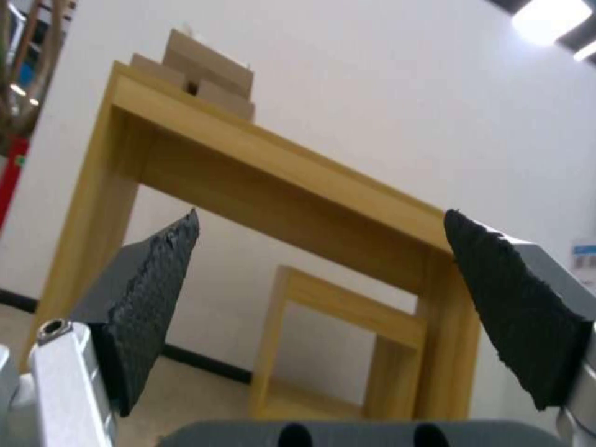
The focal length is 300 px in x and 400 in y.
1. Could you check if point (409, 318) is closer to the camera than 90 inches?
yes
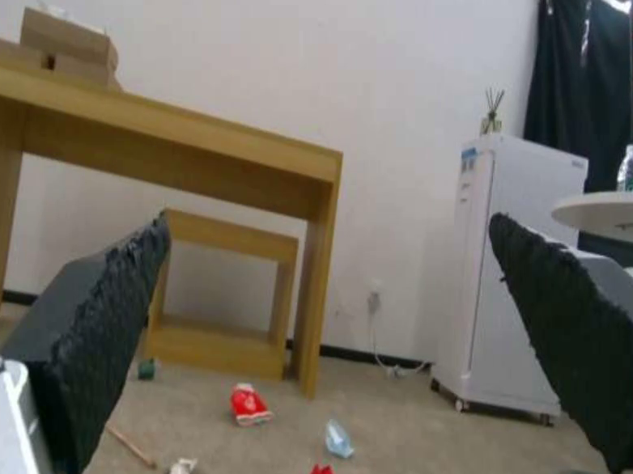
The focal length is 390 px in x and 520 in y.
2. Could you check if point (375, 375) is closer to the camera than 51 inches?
no
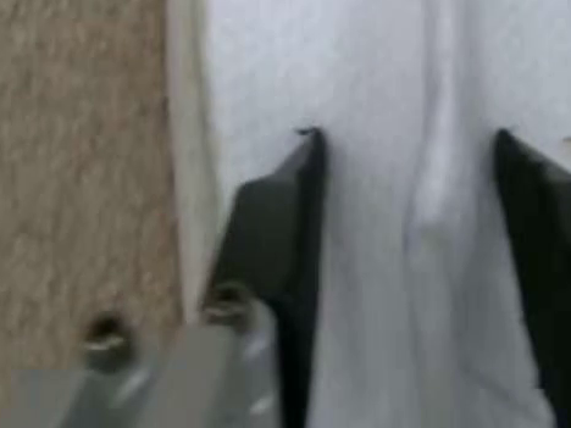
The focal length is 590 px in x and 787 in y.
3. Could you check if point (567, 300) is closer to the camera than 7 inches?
yes
